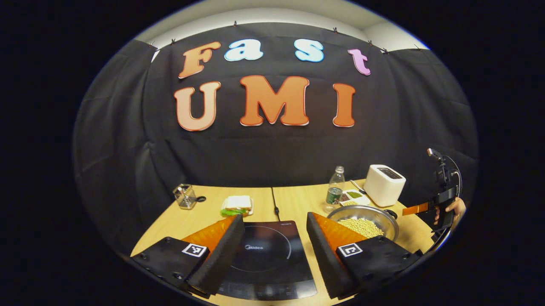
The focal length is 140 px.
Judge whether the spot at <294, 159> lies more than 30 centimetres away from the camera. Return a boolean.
True

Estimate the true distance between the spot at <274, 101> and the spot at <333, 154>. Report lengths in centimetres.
44.9

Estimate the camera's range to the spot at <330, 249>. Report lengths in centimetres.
7.0

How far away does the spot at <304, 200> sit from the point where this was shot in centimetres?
56.3

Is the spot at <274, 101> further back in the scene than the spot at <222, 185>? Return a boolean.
False

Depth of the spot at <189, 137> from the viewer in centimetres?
65.1

